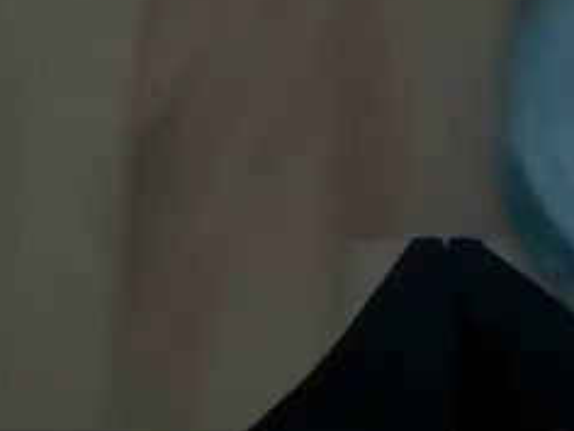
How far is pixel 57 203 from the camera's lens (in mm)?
177

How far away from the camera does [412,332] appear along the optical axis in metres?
0.075

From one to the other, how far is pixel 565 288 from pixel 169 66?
0.099 m

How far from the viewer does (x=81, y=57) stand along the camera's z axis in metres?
0.186

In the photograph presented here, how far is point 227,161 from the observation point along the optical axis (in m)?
0.172

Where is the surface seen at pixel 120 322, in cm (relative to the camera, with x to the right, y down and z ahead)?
(-3.3, 2.1, 16.7)

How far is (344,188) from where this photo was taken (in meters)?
0.165

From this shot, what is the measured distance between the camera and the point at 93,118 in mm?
181

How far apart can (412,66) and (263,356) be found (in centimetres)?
6.8

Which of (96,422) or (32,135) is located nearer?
(96,422)

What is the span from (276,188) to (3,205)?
2.39 inches

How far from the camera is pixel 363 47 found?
0.172 metres

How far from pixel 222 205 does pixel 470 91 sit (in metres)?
0.058

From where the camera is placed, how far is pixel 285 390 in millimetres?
156

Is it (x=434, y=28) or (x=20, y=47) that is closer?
(x=434, y=28)

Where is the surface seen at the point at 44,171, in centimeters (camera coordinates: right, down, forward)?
(-5.3, -1.0, 18.0)

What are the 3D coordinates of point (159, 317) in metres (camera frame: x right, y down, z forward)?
(-0.025, 0.020, 0.166)

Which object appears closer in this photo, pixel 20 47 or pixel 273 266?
pixel 273 266

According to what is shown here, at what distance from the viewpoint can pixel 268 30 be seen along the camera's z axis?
17.8cm

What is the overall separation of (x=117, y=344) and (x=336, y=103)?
2.63 inches

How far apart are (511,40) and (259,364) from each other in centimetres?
8.6
